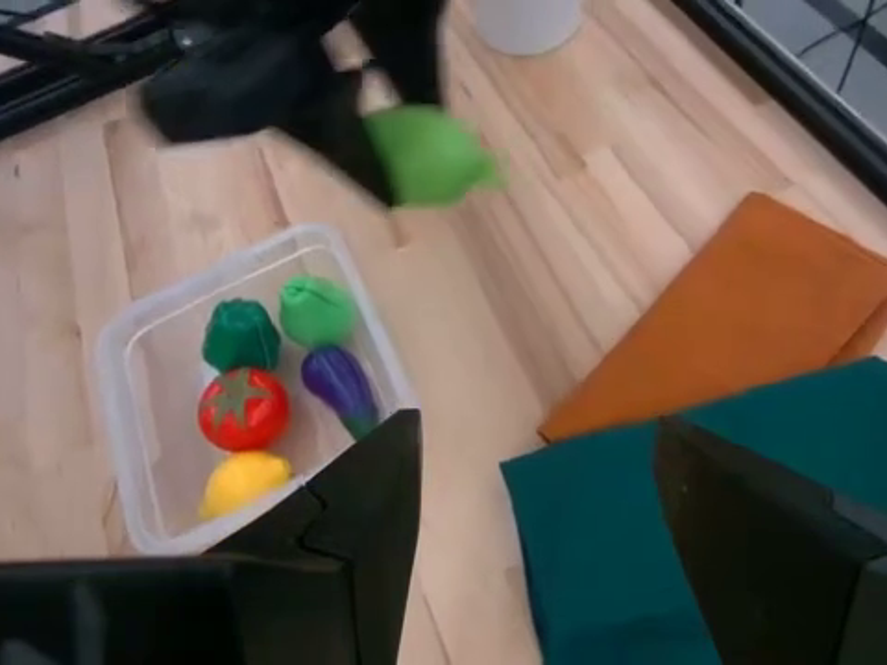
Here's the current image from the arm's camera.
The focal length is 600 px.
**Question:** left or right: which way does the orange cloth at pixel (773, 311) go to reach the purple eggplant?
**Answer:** left

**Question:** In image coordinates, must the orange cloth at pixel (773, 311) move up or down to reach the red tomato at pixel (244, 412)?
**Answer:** down

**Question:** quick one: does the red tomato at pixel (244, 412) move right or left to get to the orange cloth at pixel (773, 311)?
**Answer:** right

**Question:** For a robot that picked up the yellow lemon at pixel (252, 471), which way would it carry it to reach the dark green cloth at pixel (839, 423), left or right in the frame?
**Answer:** right

